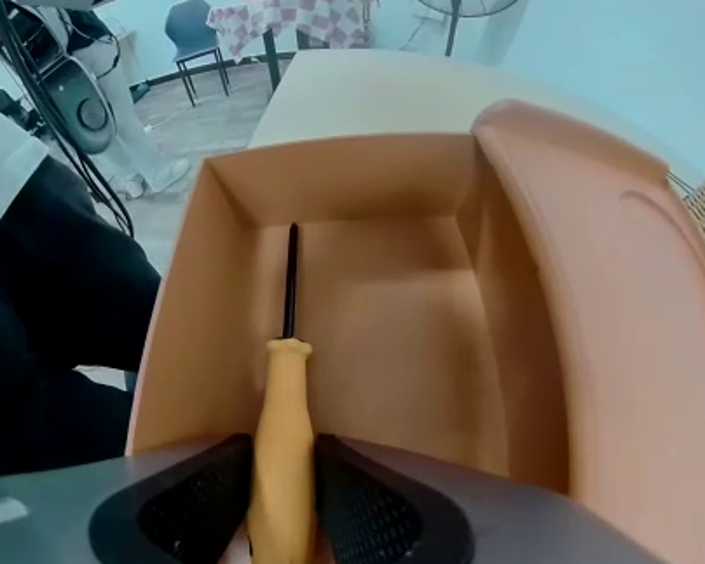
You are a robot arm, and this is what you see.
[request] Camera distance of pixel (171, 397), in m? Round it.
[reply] 0.07
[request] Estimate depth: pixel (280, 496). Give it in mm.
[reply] 76
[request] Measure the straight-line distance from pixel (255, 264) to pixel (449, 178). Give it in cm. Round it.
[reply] 11
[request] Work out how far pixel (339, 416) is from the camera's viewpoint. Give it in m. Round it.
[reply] 0.11
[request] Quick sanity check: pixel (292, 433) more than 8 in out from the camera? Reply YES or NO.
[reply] NO
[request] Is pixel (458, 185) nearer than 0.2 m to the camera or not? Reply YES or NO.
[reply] YES
